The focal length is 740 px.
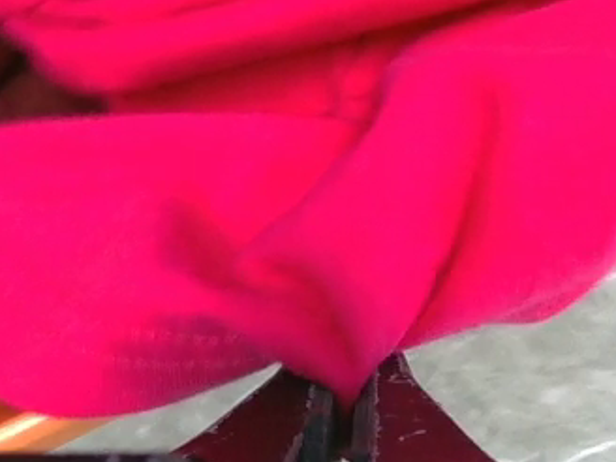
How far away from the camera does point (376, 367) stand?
0.113 meters

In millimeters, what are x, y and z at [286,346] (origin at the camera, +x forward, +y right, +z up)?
(128, -4, -20)

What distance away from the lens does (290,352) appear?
0.126 metres

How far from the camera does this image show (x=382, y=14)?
0.654 feet

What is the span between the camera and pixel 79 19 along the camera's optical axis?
21.1 centimetres

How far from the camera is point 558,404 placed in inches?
12.28

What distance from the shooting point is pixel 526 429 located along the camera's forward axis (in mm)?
311

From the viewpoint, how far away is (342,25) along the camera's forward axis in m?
0.201

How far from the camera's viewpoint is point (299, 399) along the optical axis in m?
0.100

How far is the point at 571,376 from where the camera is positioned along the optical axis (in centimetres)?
31.2
